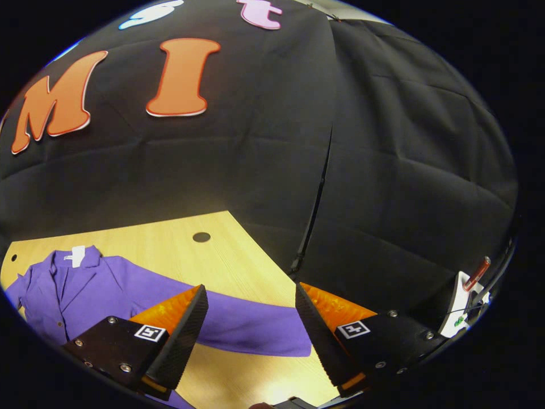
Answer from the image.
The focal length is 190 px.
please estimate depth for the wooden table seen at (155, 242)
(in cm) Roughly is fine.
About 42 centimetres.

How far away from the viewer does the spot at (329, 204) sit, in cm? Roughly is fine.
About 74 centimetres.

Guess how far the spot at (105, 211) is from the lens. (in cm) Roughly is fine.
About 40 centimetres.

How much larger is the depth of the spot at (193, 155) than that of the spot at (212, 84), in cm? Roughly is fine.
About 10 centimetres.

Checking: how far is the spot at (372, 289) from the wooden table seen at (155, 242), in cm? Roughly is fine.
About 86 centimetres.

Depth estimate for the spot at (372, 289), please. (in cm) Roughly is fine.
About 64 centimetres.

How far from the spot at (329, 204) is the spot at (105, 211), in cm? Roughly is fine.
About 84 centimetres.

